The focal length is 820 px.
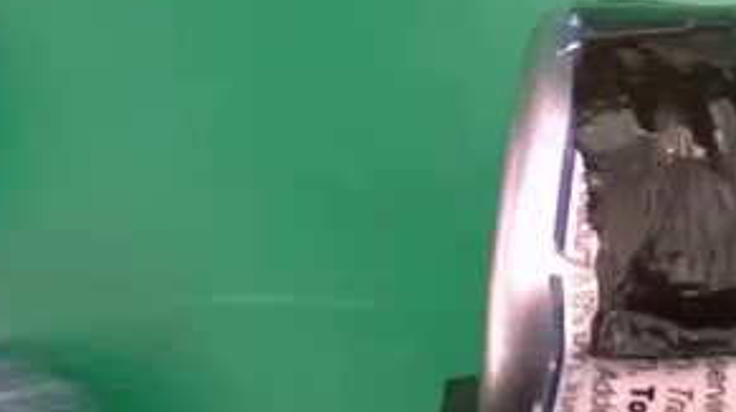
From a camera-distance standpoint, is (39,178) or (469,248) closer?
(469,248)

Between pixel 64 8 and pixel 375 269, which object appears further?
pixel 64 8

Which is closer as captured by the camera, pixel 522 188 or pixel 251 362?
pixel 522 188

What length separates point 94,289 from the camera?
7.82 inches

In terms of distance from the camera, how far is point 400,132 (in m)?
0.174

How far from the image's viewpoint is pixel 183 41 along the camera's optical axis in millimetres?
194

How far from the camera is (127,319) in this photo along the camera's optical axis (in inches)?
7.68

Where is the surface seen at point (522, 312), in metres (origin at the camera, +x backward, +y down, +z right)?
(-0.067, 0.009, 0.013)

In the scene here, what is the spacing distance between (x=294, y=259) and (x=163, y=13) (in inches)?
2.42

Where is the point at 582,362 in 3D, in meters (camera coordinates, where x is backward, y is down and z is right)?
(-0.065, 0.013, 0.018)

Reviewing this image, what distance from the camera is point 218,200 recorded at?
18.9 centimetres

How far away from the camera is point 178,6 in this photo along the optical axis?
0.640 feet

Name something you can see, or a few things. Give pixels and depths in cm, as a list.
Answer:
- blue-label tin (701, 334): 6.3 cm

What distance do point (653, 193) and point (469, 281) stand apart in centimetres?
10.2

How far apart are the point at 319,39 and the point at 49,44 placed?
6.5 cm

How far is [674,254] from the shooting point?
6.4 centimetres

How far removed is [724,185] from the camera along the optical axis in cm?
6.5
